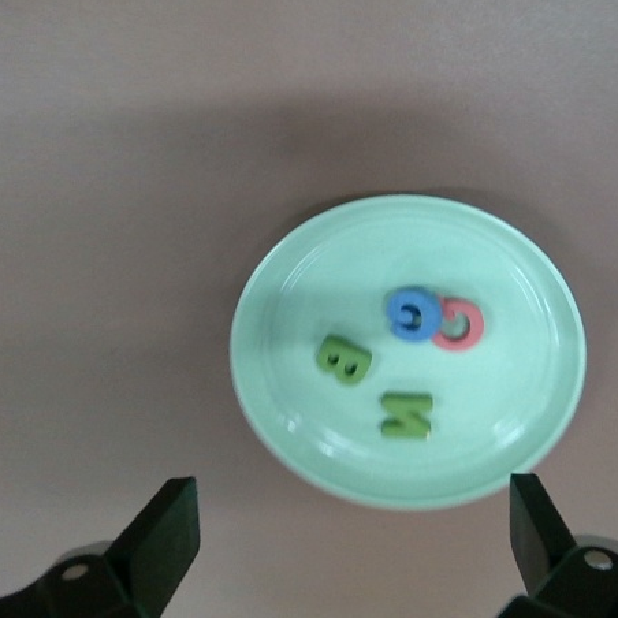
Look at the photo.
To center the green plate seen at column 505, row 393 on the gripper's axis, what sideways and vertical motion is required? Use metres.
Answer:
right: 0.083 m and down: 0.020 m
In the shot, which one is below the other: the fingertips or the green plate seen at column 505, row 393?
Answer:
the fingertips
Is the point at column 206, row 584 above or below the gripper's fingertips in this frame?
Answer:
below
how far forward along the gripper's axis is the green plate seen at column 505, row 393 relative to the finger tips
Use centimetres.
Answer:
about 15.7 cm
